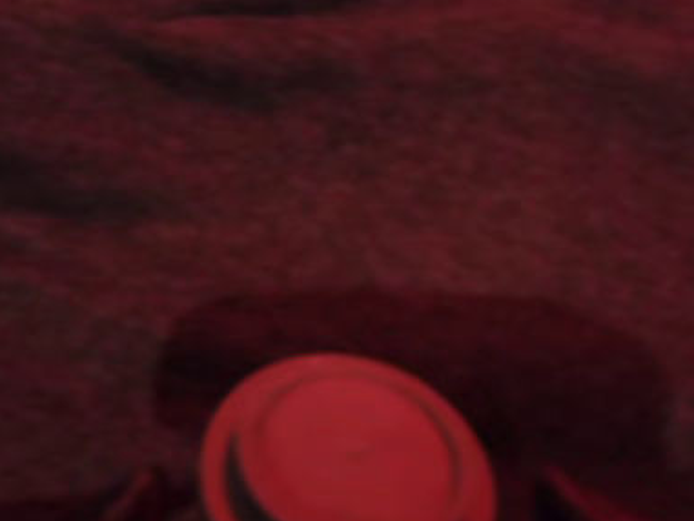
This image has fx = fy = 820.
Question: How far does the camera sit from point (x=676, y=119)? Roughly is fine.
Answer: 19 cm

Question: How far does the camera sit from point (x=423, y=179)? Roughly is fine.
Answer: 17 cm

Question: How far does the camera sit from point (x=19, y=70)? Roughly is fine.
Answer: 16 cm

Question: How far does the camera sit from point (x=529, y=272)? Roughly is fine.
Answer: 17 cm

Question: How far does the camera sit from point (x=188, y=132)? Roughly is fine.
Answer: 17 cm

